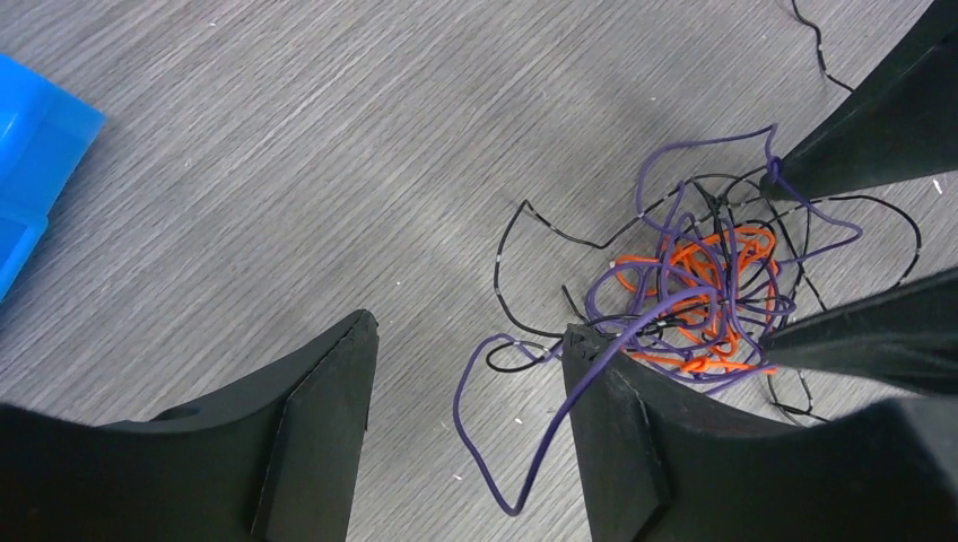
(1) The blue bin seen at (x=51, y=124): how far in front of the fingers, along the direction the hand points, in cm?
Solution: 4.7 cm.
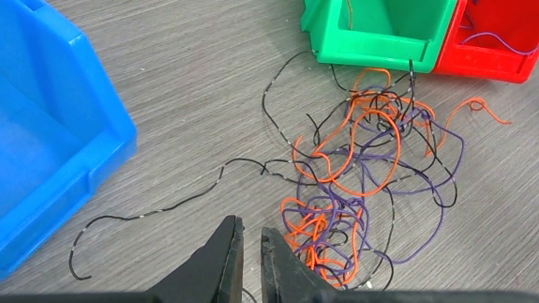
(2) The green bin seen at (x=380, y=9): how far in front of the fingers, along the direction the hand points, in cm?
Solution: 34.6 cm.
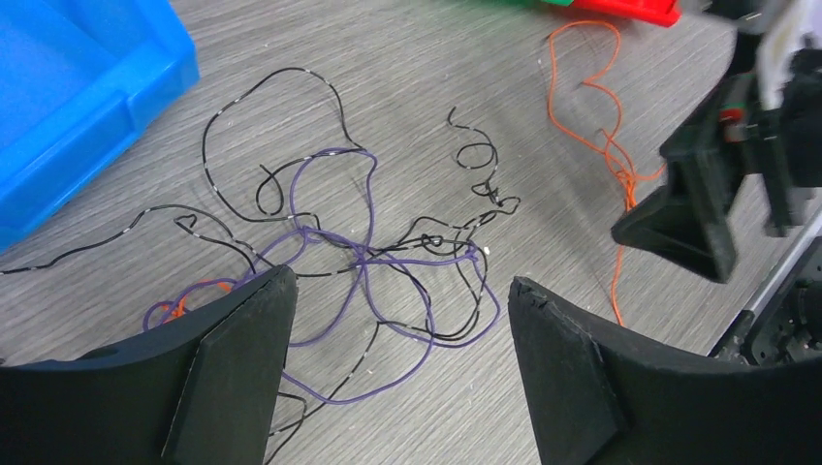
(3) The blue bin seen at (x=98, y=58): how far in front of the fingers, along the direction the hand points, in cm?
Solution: 13.5 cm.
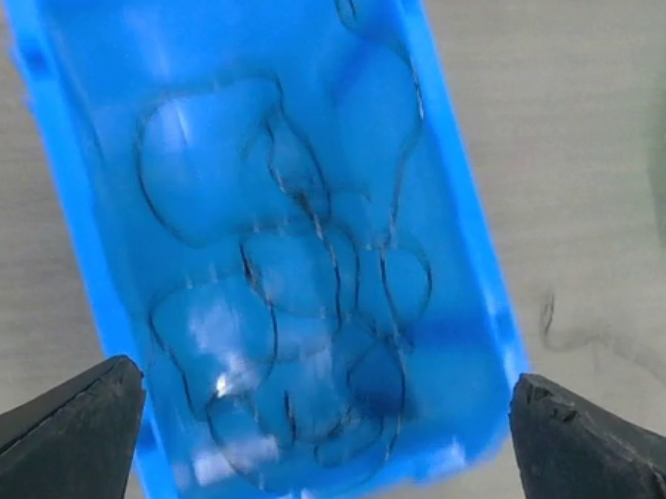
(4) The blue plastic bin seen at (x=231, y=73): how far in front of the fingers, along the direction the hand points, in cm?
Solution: 23.1 cm.
